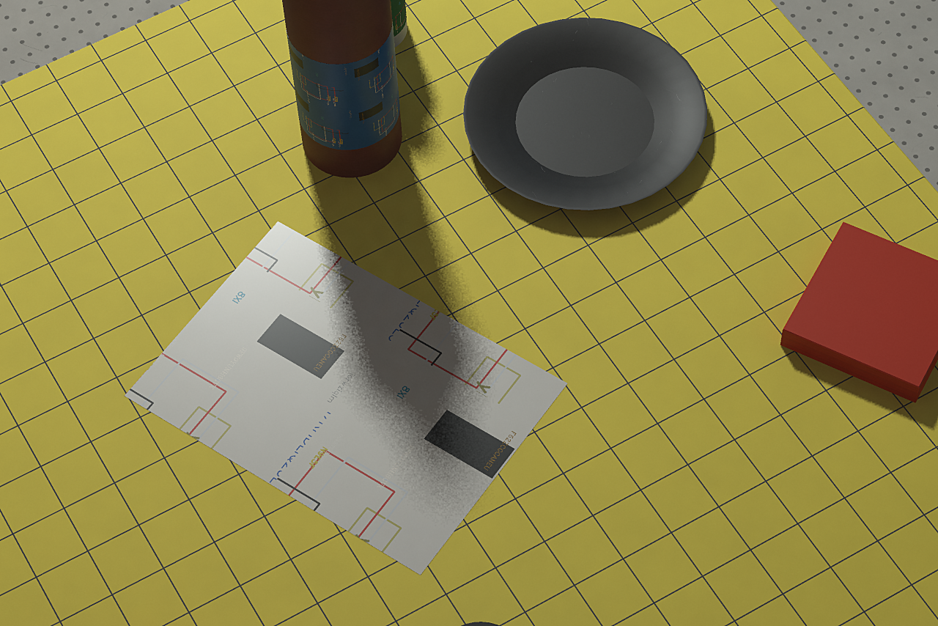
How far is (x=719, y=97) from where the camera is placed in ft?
6.901

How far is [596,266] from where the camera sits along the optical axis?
2.008 m

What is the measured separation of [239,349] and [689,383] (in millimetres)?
373

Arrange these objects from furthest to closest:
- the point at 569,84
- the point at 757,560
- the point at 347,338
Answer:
the point at 569,84
the point at 347,338
the point at 757,560

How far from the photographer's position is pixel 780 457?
6.236 ft

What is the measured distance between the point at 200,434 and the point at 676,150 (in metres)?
0.481

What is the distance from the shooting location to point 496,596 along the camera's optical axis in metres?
1.840

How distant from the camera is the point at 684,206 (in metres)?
2.039

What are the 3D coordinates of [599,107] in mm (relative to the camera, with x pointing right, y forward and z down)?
(115, 2096, -181)

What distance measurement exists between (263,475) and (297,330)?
0.459ft

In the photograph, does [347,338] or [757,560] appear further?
[347,338]

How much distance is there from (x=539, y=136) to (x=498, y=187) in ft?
0.206

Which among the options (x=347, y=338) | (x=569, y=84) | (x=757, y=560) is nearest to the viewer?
(x=757, y=560)

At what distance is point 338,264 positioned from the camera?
6.614 ft

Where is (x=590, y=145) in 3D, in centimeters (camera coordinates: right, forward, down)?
(10.6, 207.3, -14.6)

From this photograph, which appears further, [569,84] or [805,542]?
[569,84]

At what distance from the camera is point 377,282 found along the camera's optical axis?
2.005 metres

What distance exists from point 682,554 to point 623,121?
0.426m

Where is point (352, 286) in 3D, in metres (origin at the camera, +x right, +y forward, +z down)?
(-0.099, 2.003, -0.022)

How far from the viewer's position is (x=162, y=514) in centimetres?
188.8

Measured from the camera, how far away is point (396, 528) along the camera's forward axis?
1.875m
